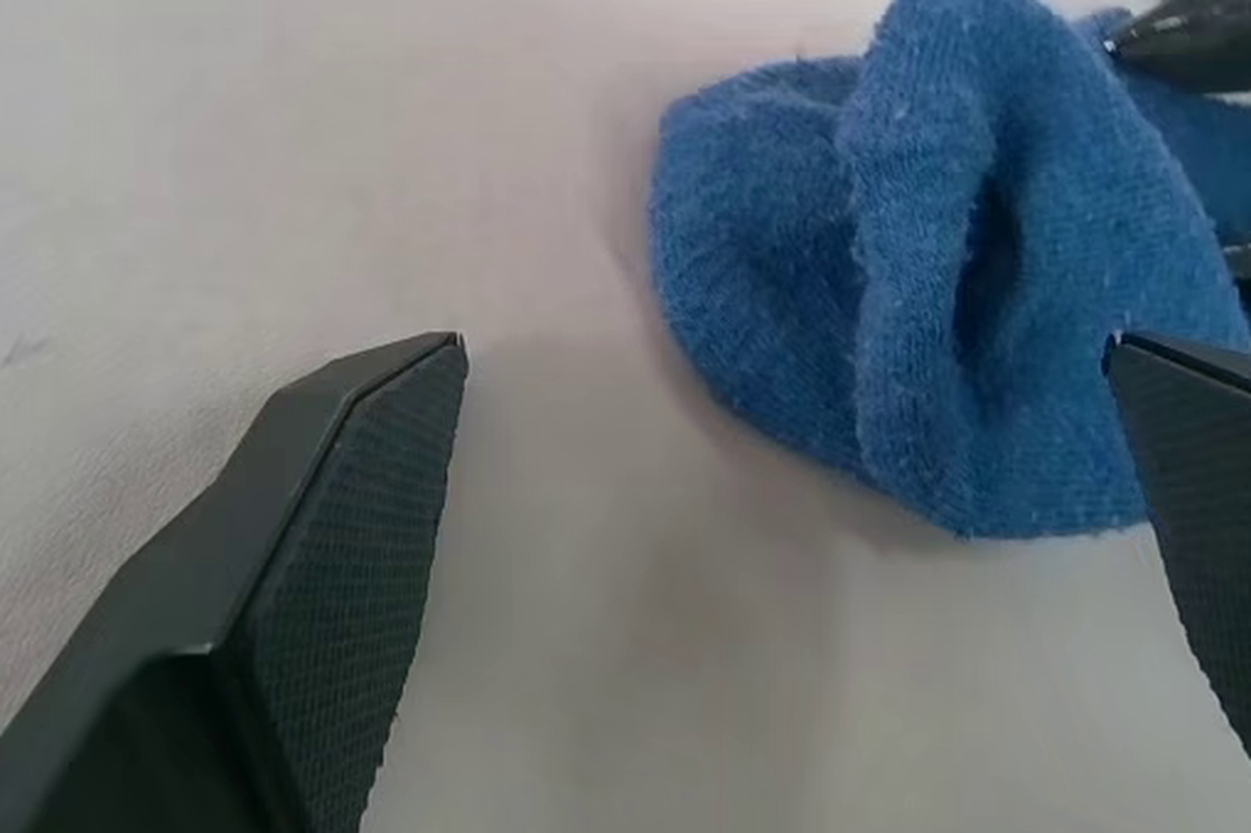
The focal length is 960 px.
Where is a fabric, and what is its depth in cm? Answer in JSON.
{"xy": [908, 239], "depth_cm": 11.0}
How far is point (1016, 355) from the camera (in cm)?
12.0
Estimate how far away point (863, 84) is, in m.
0.115
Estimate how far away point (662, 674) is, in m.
0.108
